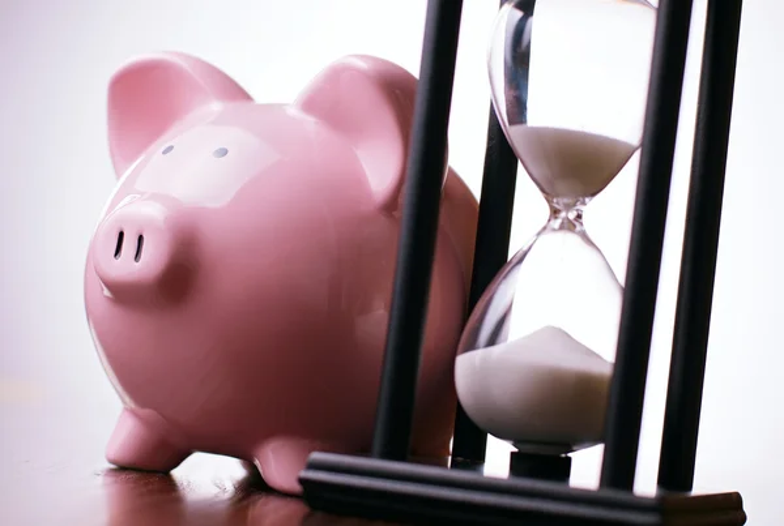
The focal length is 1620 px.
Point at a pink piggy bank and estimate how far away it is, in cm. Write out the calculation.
Pixel: (261, 265)
Edge pixels: (261, 105), (269, 484)
Apparent size = √((269 - 261)² + (484 - 105)²) = 379 px
Real size ≈ 11.0 cm
Distance from the camera = focal length · real size / apparent size = 1620 · 11.0 / 379 = 47.0 cm
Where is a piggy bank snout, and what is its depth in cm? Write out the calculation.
Pixel: (143, 253)
Edge pixels: (105, 219), (186, 291)
Apparent size = √((186 - 105)² + (291 - 219)²) = 108 px
Real size ≈ 3.1 cm
Distance from the camera = focal length · real size / apparent size = 1620 · 3.1 / 108 = 46.5 cm
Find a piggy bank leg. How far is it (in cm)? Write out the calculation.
Pixel: (144, 443)
Edge pixels: (113, 433), (187, 457)
Apparent size = √((187 - 113)² + (457 - 433)²) = 78 px
Real size ≈ 2.4 cm
Distance from the camera = focal length · real size / apparent size = 1620 · 2.4 / 78 = 49.8 cm
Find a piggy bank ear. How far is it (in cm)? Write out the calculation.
Pixel: (369, 116)
Edge pixels: (343, 59), (396, 206)
Apparent size = √((396 - 343)² + (206 - 59)²) = 156 px
Real size ≈ 4.7 cm
Distance from the camera = focal length · real size / apparent size = 1620 · 4.7 / 156 = 48.8 cm
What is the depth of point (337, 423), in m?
0.468
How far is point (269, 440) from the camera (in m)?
0.470
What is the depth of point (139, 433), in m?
0.500
